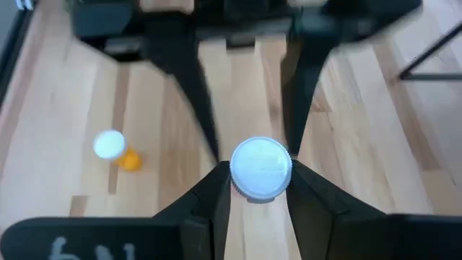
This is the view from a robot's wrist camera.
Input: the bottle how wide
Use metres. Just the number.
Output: 0.025
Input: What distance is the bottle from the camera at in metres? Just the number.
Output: 0.096
